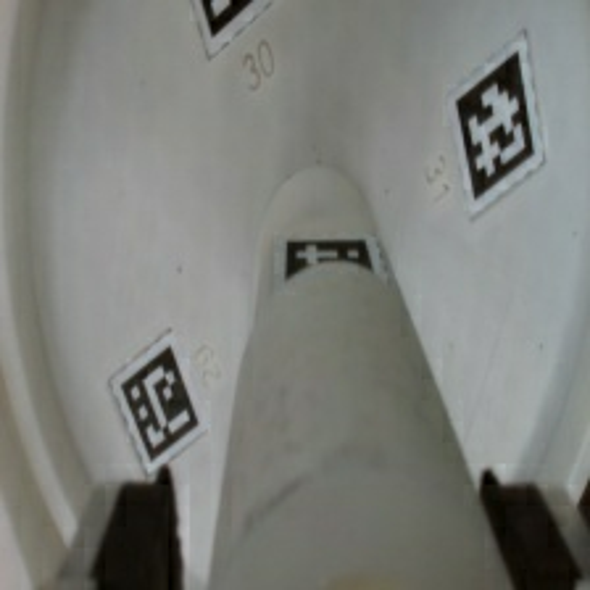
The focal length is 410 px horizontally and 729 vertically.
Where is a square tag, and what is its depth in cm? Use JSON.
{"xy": [493, 117], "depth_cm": 12.9}
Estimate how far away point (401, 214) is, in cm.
13.5
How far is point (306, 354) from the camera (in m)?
0.063
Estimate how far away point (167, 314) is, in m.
0.141
